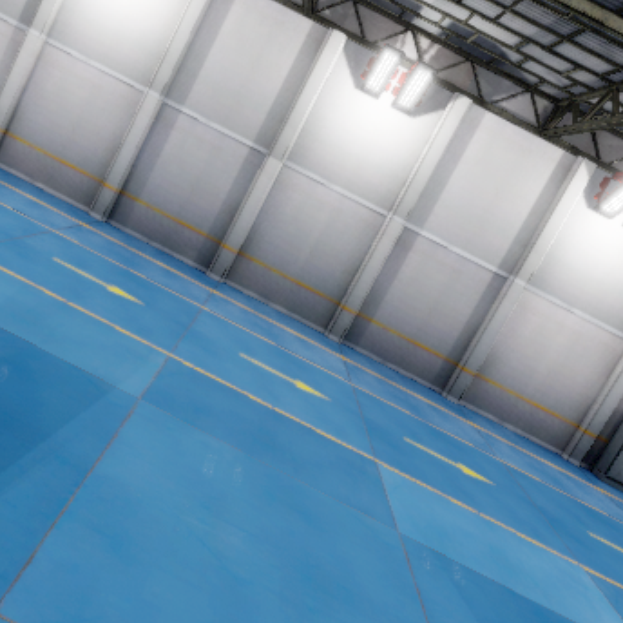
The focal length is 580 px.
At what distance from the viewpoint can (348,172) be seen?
16.9 m

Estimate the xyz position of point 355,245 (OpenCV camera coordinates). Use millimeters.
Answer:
(1250, -2048, 17365)

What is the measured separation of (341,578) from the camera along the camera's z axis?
6777 millimetres

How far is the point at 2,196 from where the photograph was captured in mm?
13610

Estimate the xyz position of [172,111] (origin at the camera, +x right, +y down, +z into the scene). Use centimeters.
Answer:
(-413, -594, 1624)

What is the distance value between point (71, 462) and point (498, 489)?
935cm

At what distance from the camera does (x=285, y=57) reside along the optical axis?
16044mm

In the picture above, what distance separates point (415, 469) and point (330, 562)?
4.54 meters

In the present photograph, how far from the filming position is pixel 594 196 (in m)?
17.4

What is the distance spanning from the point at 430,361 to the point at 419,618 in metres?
11.7

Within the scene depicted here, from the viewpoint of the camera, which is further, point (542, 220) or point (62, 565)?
point (542, 220)

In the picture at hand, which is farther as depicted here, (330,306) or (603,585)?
(330,306)

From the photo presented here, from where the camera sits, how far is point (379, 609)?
6.65m

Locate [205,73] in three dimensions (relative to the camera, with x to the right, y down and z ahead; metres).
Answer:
(-3.13, -6.99, 16.04)

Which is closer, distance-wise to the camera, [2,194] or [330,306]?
[2,194]

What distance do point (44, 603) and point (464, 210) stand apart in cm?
1531

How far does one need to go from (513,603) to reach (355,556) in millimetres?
2554

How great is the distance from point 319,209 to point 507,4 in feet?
23.6

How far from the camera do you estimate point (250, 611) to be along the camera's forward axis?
218 inches

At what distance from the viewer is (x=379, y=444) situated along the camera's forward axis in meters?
11.4

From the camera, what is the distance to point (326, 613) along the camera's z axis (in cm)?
611

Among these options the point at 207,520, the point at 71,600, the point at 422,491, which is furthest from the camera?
the point at 422,491

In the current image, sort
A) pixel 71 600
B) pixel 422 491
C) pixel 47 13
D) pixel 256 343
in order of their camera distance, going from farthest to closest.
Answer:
pixel 47 13 → pixel 256 343 → pixel 422 491 → pixel 71 600
